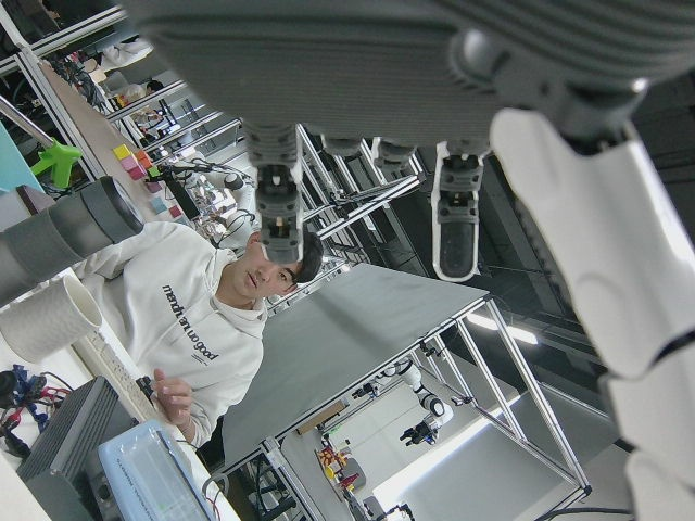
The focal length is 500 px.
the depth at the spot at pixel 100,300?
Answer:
125.4 cm
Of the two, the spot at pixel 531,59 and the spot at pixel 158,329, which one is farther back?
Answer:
The spot at pixel 158,329
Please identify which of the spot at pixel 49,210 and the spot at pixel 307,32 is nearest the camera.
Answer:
The spot at pixel 307,32
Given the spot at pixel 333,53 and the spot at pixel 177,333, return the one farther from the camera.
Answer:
The spot at pixel 177,333
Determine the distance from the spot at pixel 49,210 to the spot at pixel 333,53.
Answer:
58.7 cm
